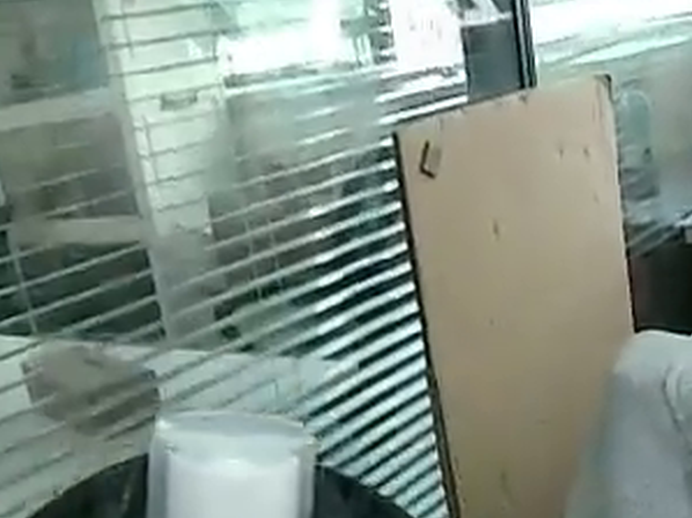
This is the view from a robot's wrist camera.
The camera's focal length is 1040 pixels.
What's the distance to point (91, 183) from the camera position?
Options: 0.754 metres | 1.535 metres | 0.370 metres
0.754 metres

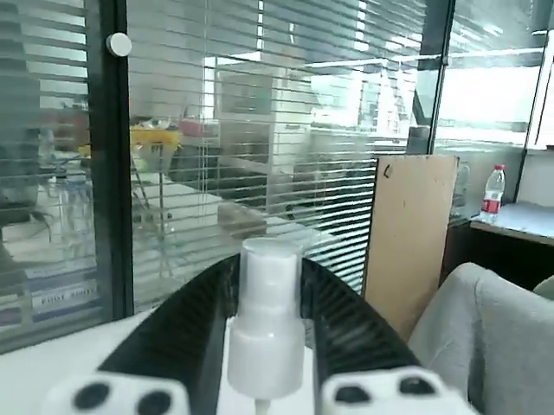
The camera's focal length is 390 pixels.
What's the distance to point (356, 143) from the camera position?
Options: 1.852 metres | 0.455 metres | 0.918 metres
0.918 metres

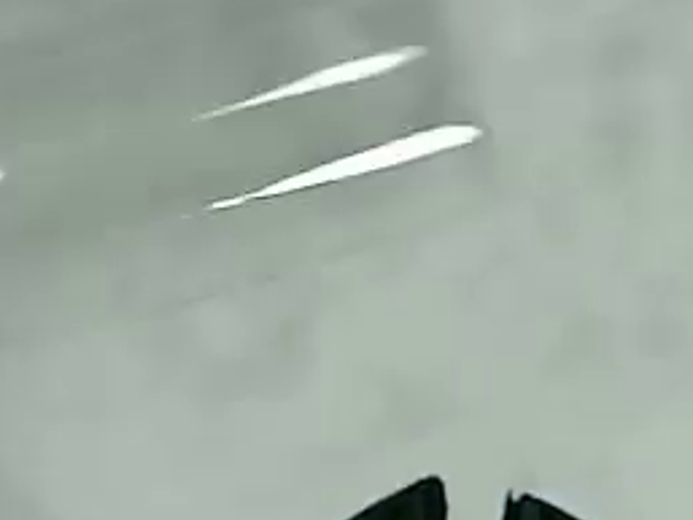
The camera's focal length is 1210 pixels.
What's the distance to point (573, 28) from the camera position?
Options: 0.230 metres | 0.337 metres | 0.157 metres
0.230 metres

